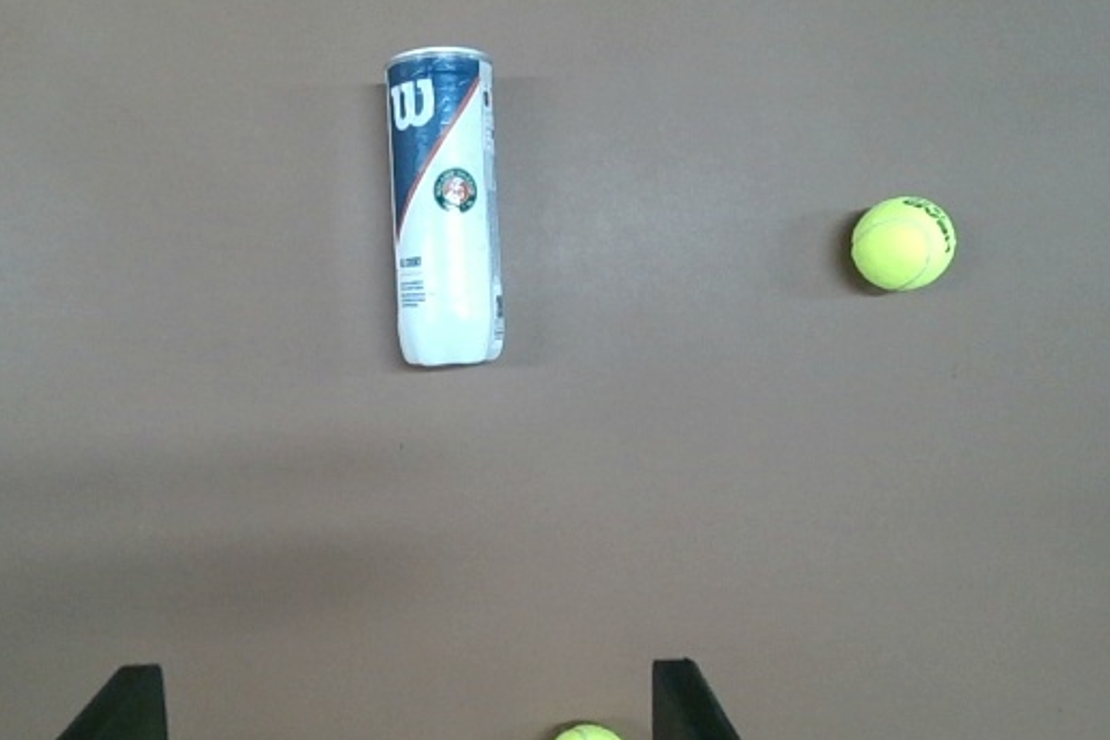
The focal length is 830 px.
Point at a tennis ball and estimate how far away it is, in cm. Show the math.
Position in the image: (903, 236)
Edges: (903, 197), (903, 289)
Apparent span = 289 - 197 = 92 px
True span ≈ 6.4 cm
Distance from the camera = focal length * true span / apparent span = 830 * 6.4 / 92 = 57.7 cm
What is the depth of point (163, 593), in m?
0.638
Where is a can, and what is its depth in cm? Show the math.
Position in the image: (448, 257)
Edges: (437, 47), (453, 363)
Apparent span = sqrt((453 - 437)^2 + (363 - 47)^2) = 316 px
True span ≈ 20.8 cm
Distance from the camera = focal length * true span / apparent span = 830 * 20.8 / 316 = 54.6 cm
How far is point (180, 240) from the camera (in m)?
0.619
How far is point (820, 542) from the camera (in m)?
0.640
